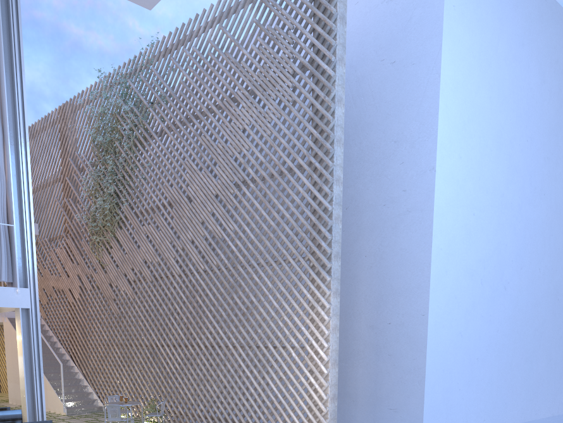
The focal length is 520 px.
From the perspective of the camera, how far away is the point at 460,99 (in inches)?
217

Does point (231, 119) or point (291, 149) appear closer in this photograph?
point (291, 149)

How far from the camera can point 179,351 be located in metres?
5.67

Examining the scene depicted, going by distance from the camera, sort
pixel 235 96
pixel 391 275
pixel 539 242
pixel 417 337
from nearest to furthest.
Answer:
pixel 417 337, pixel 391 275, pixel 235 96, pixel 539 242

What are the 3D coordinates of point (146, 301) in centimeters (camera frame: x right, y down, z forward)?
(-162, 101, 631)

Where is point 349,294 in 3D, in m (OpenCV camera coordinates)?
(0.72, 0.83, 5.60)

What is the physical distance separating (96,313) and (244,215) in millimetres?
2964

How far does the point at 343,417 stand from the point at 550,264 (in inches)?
128

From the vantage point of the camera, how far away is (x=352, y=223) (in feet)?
18.9

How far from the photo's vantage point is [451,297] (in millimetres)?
5130

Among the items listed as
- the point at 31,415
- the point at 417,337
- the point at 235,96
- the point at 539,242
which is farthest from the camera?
the point at 539,242

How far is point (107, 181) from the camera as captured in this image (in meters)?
7.09

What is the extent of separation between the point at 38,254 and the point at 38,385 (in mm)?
4545

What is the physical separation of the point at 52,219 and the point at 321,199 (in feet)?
16.7

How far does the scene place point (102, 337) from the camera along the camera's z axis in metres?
6.83

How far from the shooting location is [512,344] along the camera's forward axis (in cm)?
589

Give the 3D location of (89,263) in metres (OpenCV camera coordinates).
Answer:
(-2.57, 0.65, 7.20)

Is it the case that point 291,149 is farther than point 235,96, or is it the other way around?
point 235,96

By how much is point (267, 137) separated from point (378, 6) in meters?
1.74

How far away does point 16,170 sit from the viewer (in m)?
4.69

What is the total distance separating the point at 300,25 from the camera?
5186 mm

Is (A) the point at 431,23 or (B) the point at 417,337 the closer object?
(B) the point at 417,337

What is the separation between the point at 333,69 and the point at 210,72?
5.02ft
